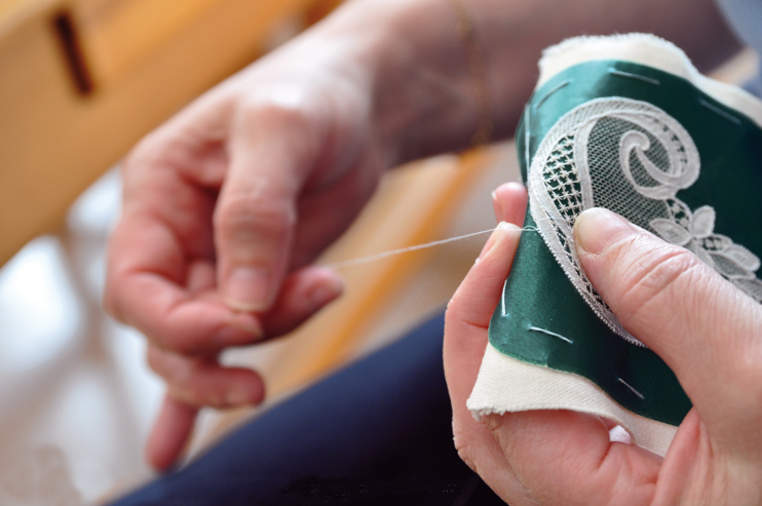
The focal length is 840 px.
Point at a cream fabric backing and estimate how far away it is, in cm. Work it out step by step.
Position in the image: (557, 394)
Endpoints: (479, 374), (674, 433)
Span in pixels = √((674 - 479)² + (433 - 374)²) = 204 px
Actual span ≈ 5.2 cm
Depth = focal length × actual span / span in pixels = 840 × 5.2 / 204 = 21.4 cm
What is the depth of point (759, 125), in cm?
25.6
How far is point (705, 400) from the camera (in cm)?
20.7
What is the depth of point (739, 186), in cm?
25.3
